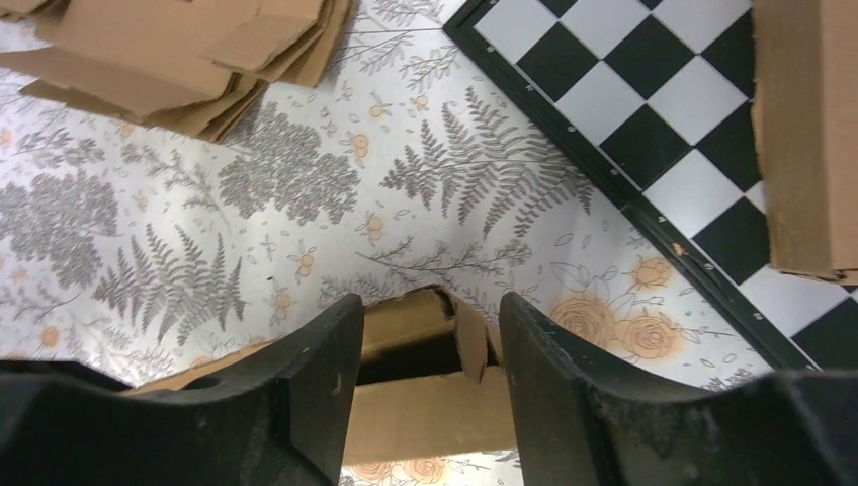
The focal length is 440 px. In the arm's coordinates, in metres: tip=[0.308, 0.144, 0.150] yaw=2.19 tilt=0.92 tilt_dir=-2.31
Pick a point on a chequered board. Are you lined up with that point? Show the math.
Chequered board: at (623, 71)
Where the gripper would land if lowered vertically: (492, 278)
Offset right in the image ≈ 0.080 m
Offset up in the image ≈ 0.120 m
Image right, in the arm's axes = (cos(yaw), sin(yaw)) = (cos(2.19), sin(2.19)) = (-0.580, 0.814)
Image up, in the arm's axes = (-sin(yaw), cos(yaw)) = (-0.814, -0.580)
Move = offset right × image right + offset up × image up = 0.080 × (-0.580, 0.814) + 0.120 × (-0.814, -0.580) = (-0.144, -0.004) m
Target = tip + move = (0.308, 0.144) + (-0.144, -0.004) = (0.164, 0.140) m
Length of the move = √((-0.144)² + (-0.004)²) = 0.144 m
Lined up (within 0.02 m)? 0.144 ≥ 0.02, so no
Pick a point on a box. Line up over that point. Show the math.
Box: at (805, 100)
Where the gripper would land if lowered vertically: (492, 278)
Offset right in the image ≈ 0.149 m
Offset up in the image ≈ 0.084 m
Image right, in the arm's axes = (cos(yaw), sin(yaw)) = (cos(2.19), sin(2.19)) = (-0.580, 0.814)
Image up, in the arm's axes = (-sin(yaw), cos(yaw)) = (-0.814, -0.580)
Move = offset right × image right + offset up × image up = 0.149 × (-0.580, 0.814) + 0.084 × (-0.814, -0.580) = (-0.155, 0.073) m
Target = tip + move = (0.308, 0.144) + (-0.155, 0.073) = (0.153, 0.217) m
Length of the move = √((-0.155)² + 0.073²) = 0.171 m
Already lined up (within 0.02 m)? 0.171 ≥ 0.02, so no
